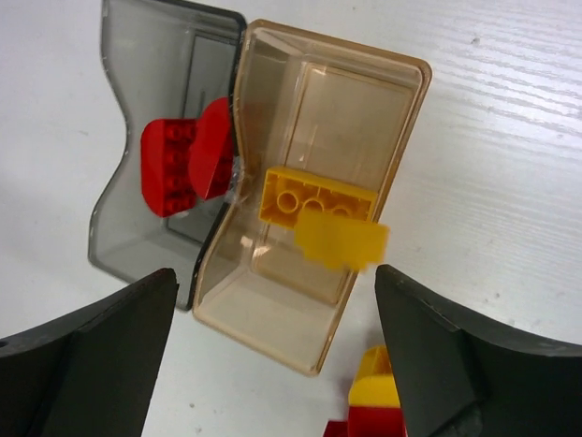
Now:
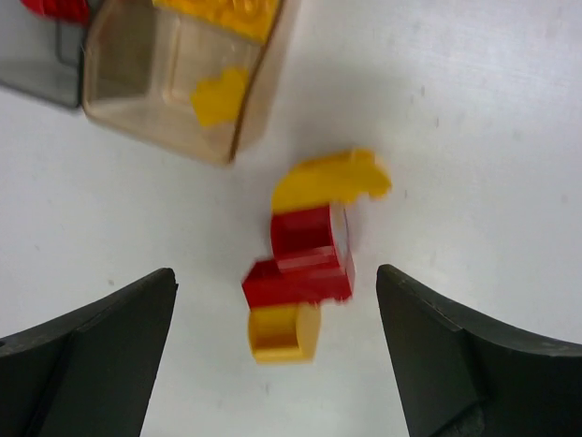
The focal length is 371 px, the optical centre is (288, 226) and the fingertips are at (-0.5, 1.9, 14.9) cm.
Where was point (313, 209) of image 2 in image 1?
[388, 408]
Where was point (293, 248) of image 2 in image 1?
out of view
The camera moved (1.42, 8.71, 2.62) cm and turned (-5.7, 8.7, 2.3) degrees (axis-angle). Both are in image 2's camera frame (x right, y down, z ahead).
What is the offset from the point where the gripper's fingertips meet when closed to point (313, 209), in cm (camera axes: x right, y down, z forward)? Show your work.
Same point in image 1: (388, 408)
Lens distortion: small
Without the rotation = (388, 408) rotated by (5.7, -8.7, -2.3) degrees = (333, 357)
Disparity in y = 357 - 209 = 148 px
Pixels from centre = 357 - 226 = 131 px
Depth = (focal length · move down - pixels from centre · move ahead) / disparity = (371 · 8.71 - 131 · 2.62) / 148 = (3231.41 - 343.22) / 148 = 2888.19 / 148 = 19.5 cm
Right of the camera = (x - centre x) · depth / focal length = (313 - 288) · 19.5 / 371 = 1.3 cm
Down from the camera = (y - centre y) · depth / focal length = (209 - 226) · 19.5 / 371 = -0.9 cm
Offset = (right, down, depth) - fingertips = (1.3, -0.9, 19.5) - (-0.5, 1.9, 14.9) = (1.8, -2.8, 4.6) cm
Between the fingers? no
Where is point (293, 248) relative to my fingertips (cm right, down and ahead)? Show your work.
Same point in image 1: out of view, so can't triangulate
Depth ≈ 18.9 cm
Right of the camera = (x - centre x) · depth / focal length = (293 - 288) · 18.9 / 371 = 0.3 cm
Down from the camera = (y - centre y) · depth / focal length = (248 - 226) · 18.9 / 371 = 1.1 cm
Offset = (right, down, depth) - fingertips = (0.3, 1.1, 18.9) - (-0.5, 1.9, 14.9) = (0.8, -0.8, 4.0) cm
Between the fingers? no
